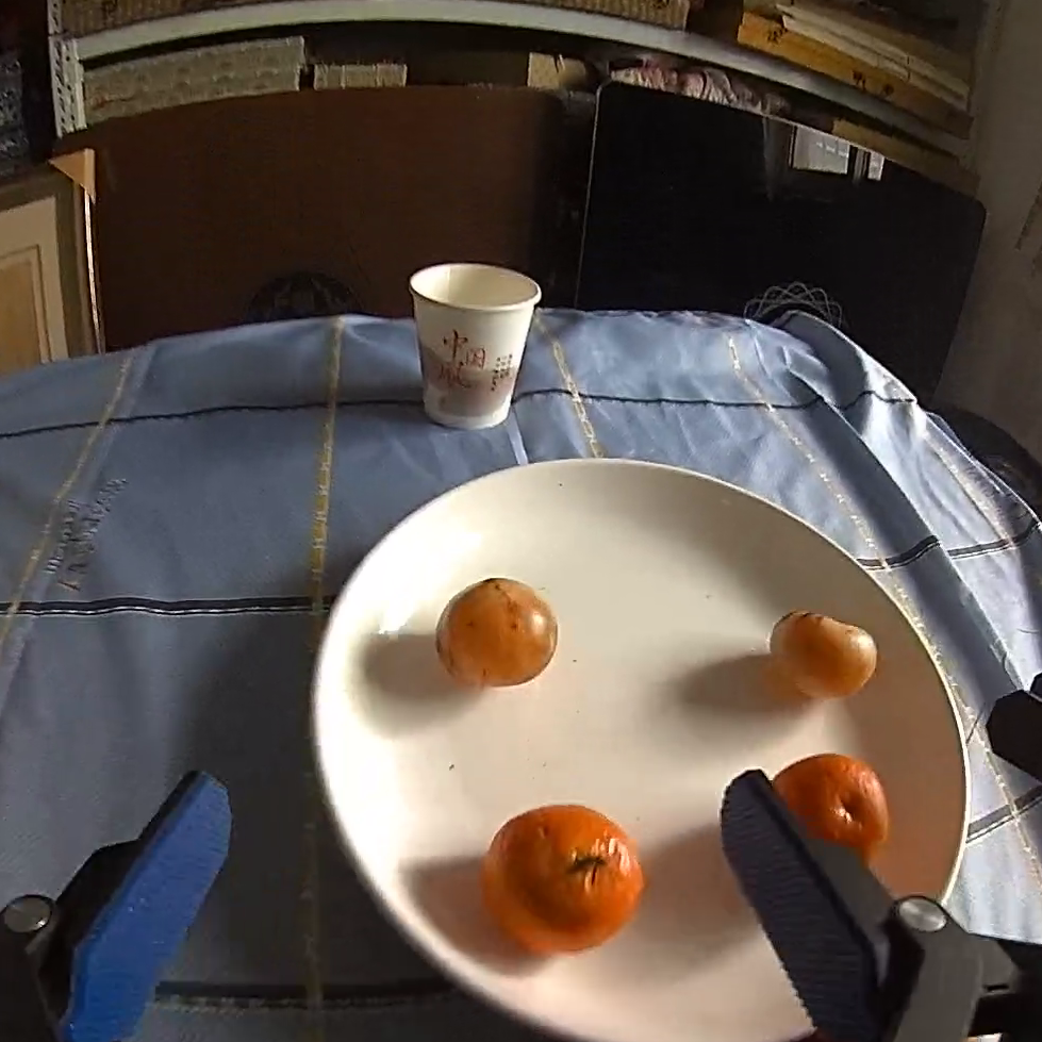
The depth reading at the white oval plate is 29.8 cm.
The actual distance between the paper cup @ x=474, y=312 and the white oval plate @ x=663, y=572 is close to 16.4 cm.
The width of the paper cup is 5.8 cm.
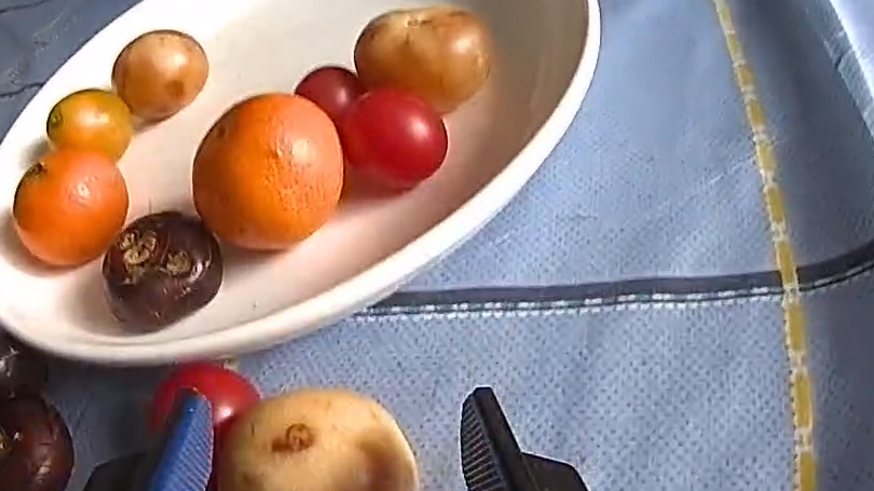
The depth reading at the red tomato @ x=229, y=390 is 16.3 cm.
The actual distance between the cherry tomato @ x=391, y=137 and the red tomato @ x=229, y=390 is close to 8.4 cm.
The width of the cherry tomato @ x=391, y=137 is 3.1 cm.
